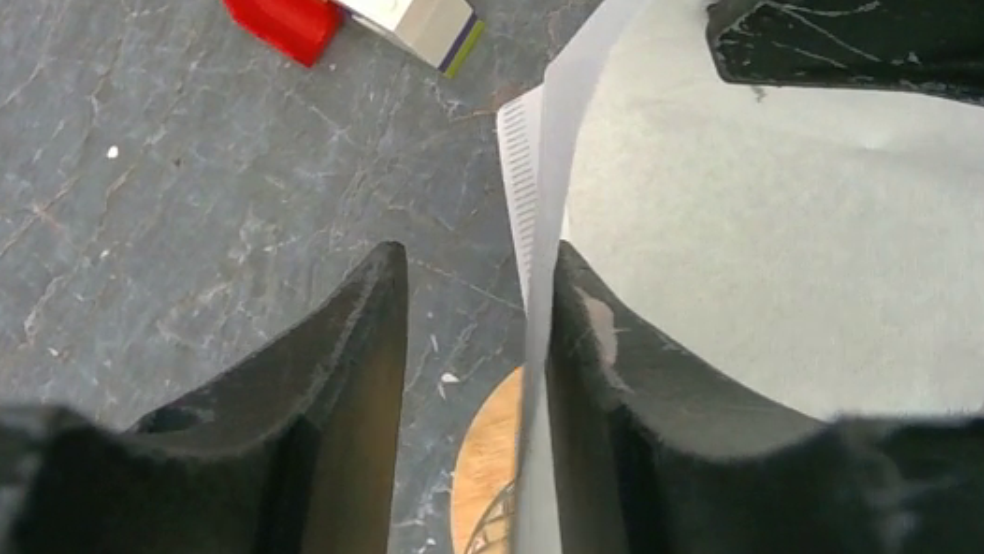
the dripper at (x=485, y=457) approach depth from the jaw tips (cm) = 1.3
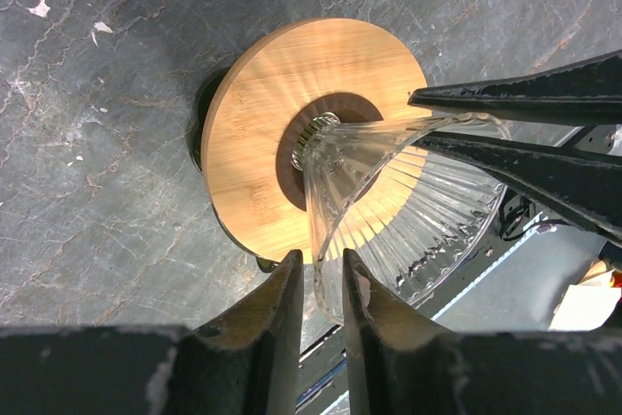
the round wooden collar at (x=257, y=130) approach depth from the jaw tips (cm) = 4.0
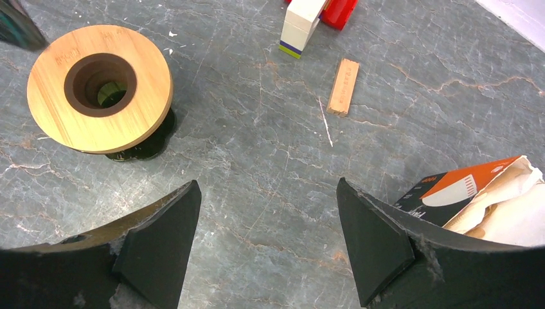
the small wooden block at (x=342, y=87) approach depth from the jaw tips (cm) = 21.2
